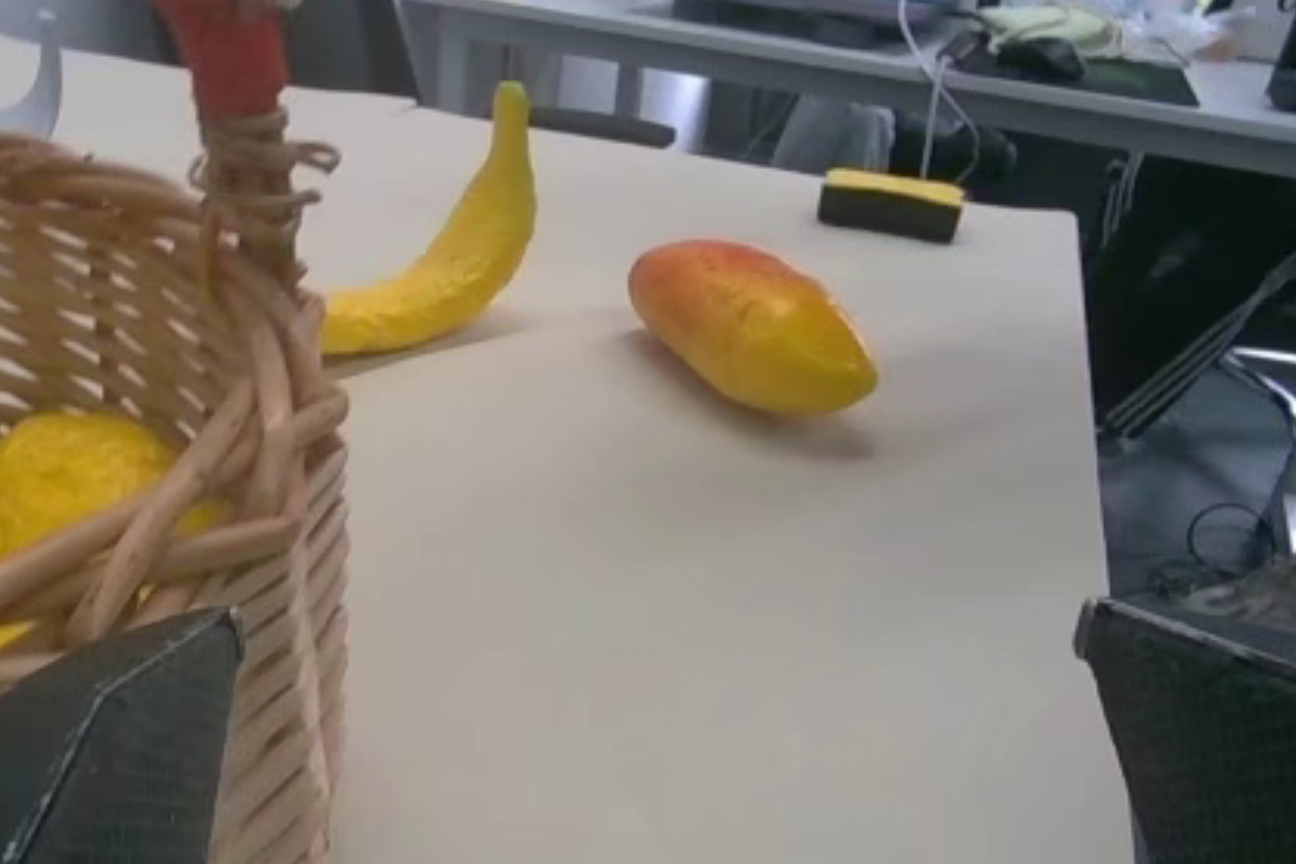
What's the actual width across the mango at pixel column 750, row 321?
0.045 m
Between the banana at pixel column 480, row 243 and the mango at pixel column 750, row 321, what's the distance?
0.103 m
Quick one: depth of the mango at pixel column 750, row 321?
0.397 m
